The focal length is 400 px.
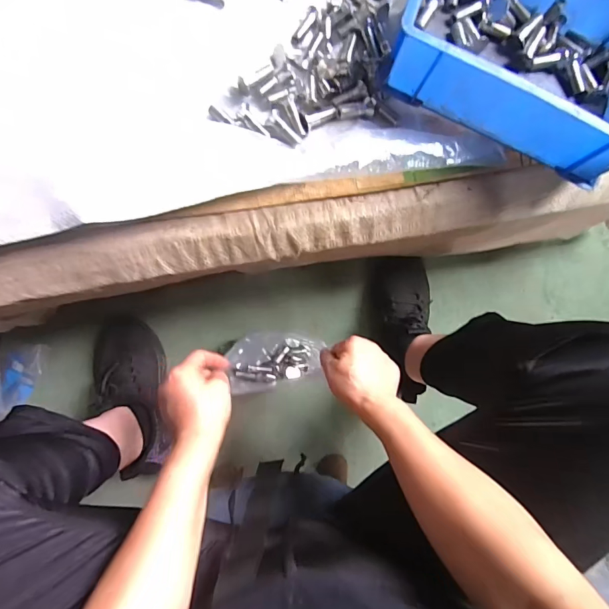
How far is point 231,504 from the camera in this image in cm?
44.2

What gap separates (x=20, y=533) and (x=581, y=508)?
1.402ft

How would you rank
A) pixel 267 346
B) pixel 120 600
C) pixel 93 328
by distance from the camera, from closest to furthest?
1. pixel 120 600
2. pixel 267 346
3. pixel 93 328

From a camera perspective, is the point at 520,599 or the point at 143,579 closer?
the point at 520,599

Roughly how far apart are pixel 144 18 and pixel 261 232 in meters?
0.22

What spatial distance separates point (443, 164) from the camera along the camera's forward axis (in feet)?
1.17

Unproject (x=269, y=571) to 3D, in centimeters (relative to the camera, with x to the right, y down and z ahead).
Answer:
(-2.8, 21.5, 32.9)

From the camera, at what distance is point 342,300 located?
2.267 feet

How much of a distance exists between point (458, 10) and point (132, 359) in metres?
0.60

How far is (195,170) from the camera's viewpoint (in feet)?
1.19

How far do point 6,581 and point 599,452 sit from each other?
43.9cm

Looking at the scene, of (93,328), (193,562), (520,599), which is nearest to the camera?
(520,599)

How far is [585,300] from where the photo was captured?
0.72 metres

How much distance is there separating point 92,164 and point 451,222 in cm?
34.6

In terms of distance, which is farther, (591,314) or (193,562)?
(591,314)

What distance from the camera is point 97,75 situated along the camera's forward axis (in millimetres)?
354

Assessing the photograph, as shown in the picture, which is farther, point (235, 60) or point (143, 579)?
point (235, 60)

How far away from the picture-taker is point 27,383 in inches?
25.10

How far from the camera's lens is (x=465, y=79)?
1.072ft

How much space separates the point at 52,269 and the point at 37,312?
0.877ft

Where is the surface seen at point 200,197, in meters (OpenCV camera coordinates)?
(-0.093, -0.097, 0.363)

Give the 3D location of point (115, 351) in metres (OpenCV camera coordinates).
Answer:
(-0.292, 0.072, 0.635)

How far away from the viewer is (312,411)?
0.67 m
